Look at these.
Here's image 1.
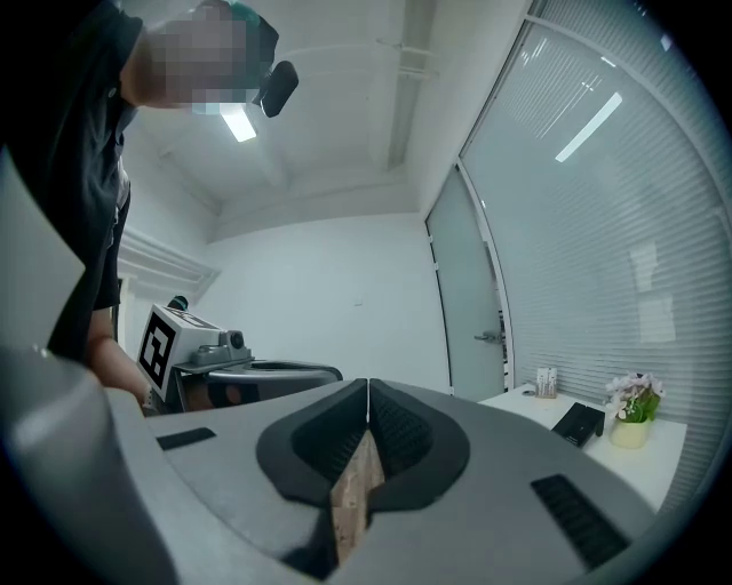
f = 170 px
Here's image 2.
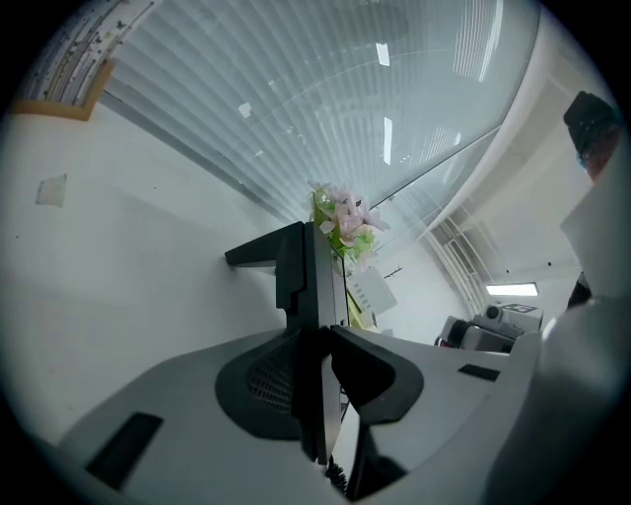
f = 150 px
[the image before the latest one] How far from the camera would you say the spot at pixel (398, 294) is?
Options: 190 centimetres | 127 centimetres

190 centimetres

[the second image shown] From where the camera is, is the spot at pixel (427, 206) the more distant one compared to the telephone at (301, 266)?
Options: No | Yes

Yes

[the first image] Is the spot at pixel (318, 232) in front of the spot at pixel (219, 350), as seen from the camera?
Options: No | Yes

No

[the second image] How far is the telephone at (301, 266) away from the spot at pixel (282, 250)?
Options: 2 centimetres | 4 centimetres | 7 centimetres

2 centimetres

